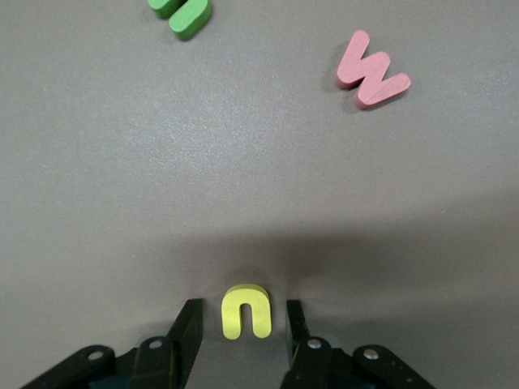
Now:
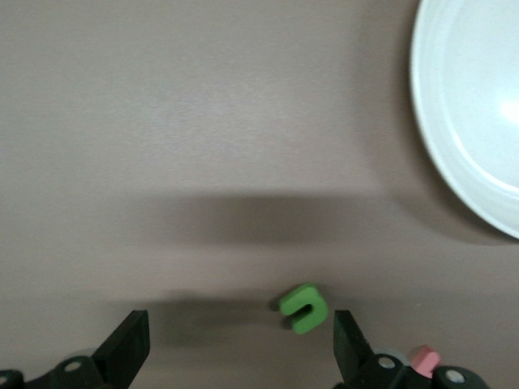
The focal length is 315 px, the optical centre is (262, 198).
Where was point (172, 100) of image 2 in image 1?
out of view
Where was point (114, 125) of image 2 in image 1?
out of view
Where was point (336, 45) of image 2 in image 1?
out of view
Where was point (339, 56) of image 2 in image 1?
out of view
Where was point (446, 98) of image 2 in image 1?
out of view
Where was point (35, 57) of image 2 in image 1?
out of view
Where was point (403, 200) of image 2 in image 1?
out of view
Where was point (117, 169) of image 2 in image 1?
out of view
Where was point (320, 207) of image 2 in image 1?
out of view
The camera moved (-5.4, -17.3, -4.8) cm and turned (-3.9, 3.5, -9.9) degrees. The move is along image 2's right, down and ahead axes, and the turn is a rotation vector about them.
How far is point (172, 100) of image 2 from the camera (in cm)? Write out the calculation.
In image 1: out of view, so can't triangulate
Estimated depth ≈ 17.4 cm
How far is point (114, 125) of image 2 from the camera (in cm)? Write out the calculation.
In image 1: out of view, so can't triangulate
Estimated depth ≈ 17.4 cm
